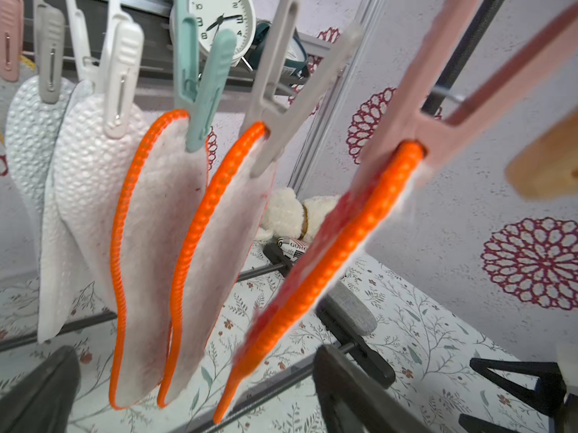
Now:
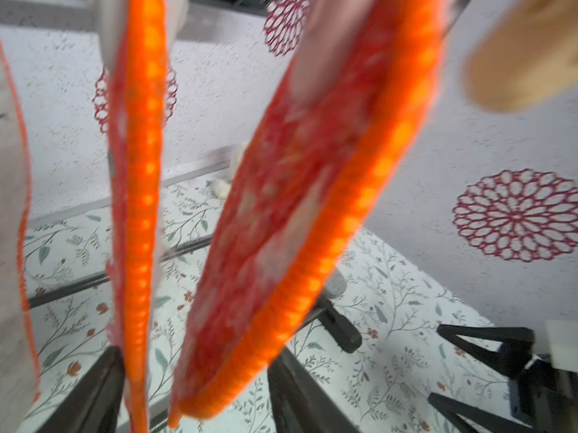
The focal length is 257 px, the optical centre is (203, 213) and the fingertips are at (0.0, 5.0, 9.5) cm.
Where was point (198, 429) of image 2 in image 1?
out of view
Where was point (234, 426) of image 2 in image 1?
out of view
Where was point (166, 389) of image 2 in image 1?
[211, 402]
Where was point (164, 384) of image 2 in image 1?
[210, 398]
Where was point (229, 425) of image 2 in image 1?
out of view
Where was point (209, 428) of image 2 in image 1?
out of view
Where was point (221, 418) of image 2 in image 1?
out of view
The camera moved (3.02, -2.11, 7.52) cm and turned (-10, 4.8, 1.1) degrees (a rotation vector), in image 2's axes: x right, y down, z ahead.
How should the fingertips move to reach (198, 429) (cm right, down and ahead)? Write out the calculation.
Match in image 1: out of view, so can't triangulate
Estimated depth ≈ 28.5 cm
Right of the camera ≈ -0.4 cm
Down from the camera ≈ 22.6 cm
From the fingertips = (right, down, depth) - fingertips = (-0.4, 22.6, 28.5) - (0.0, 5.0, 9.5) = (-0.4, 17.6, 19.0) cm
Between the fingers? no
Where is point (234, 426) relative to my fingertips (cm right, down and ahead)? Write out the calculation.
Match in image 1: out of view, so can't triangulate
Estimated depth ≈ 29.4 cm
Right of the camera ≈ 3.7 cm
Down from the camera ≈ 22.9 cm
From the fingertips = (right, down, depth) - fingertips = (3.7, 22.9, 29.4) - (0.0, 5.0, 9.5) = (3.7, 17.9, 19.9) cm
Between the fingers? no
